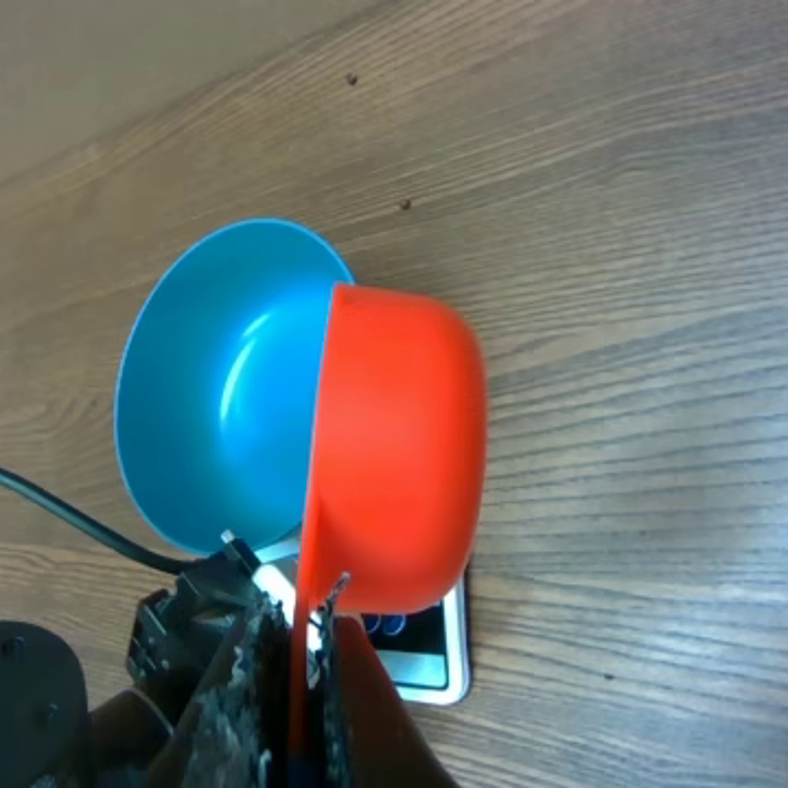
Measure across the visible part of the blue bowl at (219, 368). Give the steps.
Physical span ≈ 16.6 cm
Opposite edges: (188, 548), (257, 220)
Apparent span = sqrt((257 - 188)^2 + (548 - 220)^2) = 335 px
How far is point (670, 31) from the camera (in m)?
0.36
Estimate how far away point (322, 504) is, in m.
0.10
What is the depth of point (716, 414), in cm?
30.9
